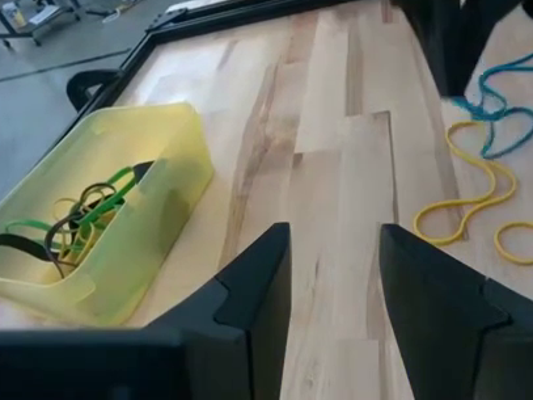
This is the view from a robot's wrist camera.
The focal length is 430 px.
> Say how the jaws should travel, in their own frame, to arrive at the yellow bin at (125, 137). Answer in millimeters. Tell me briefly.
Move 179 millimetres left, 56 millimetres down and 298 millimetres forward.
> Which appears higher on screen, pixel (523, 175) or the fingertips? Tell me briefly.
Pixel (523, 175) is higher in the frame.
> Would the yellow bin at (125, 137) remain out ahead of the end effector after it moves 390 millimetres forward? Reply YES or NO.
NO
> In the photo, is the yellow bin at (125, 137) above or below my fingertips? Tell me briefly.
In the photo, the yellow bin at (125, 137) is above the fingertips.
